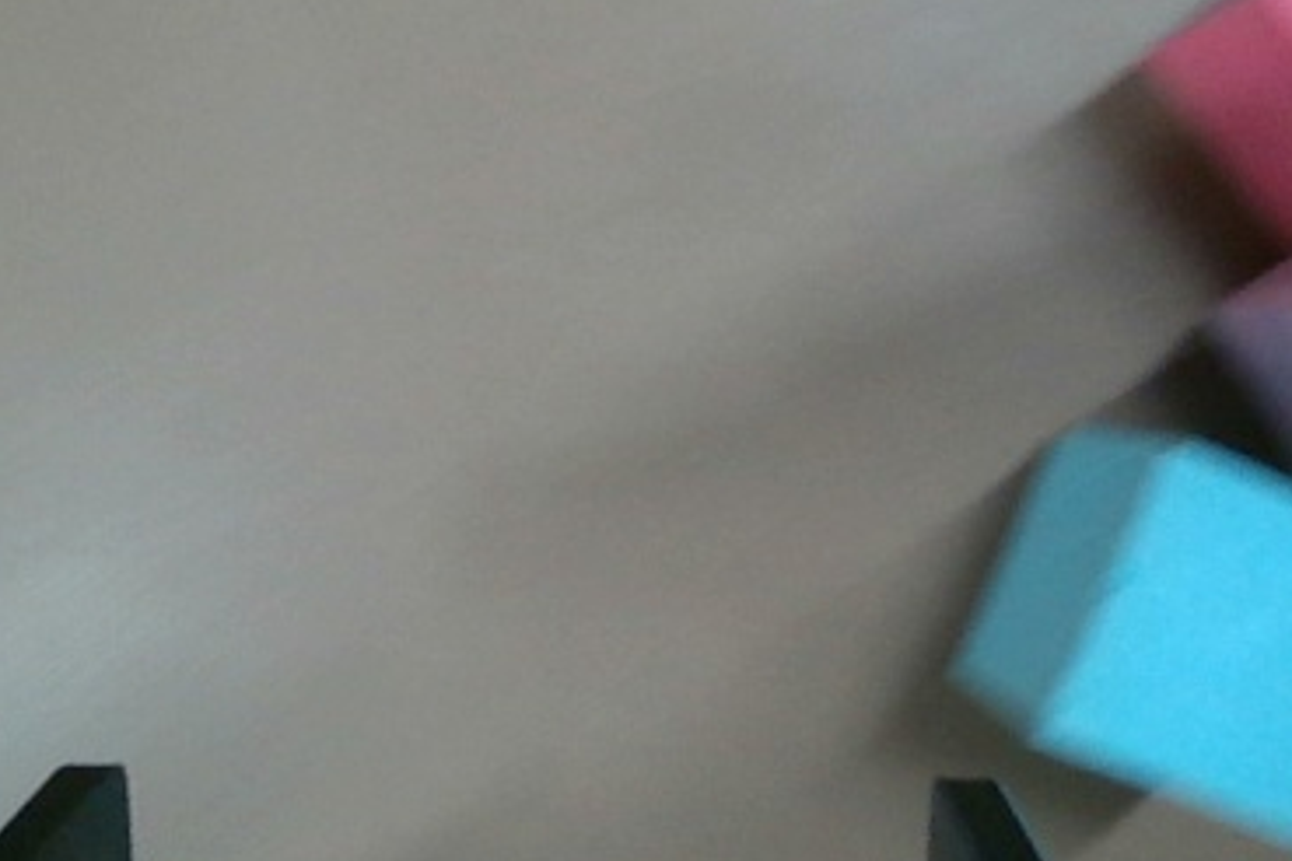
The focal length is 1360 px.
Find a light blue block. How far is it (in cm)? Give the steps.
Location: (1192, 631)
Endpoints: (1129, 782), (1263, 466)
Size in pixels = √((1263 − 1129)² + (782 − 466)²) = 343 px
True size ≈ 6.7 cm
Depth = focal length × true size ÷ size in pixels = 1360 × 6.7 ÷ 343 = 26.6 cm
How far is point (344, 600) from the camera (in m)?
0.312
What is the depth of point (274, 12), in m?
0.313
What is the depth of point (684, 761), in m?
0.314
